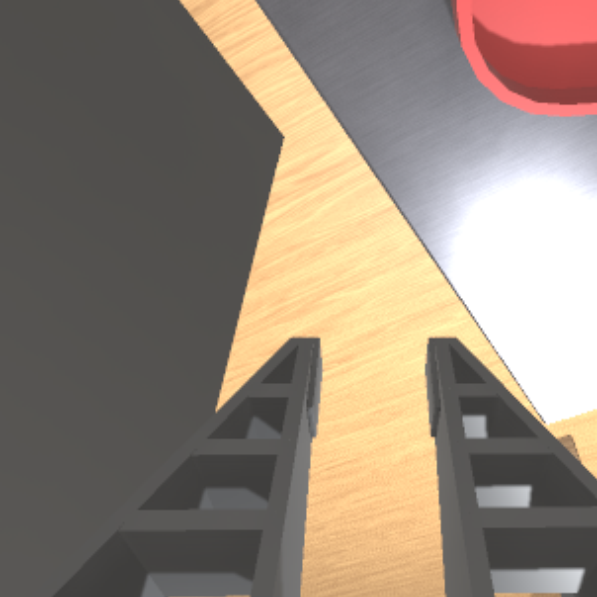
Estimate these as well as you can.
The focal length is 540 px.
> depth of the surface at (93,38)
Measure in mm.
666
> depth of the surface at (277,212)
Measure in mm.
1169
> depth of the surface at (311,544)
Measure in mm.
2354
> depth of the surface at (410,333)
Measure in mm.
1401
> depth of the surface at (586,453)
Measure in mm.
1747
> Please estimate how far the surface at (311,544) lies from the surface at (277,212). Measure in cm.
167.8
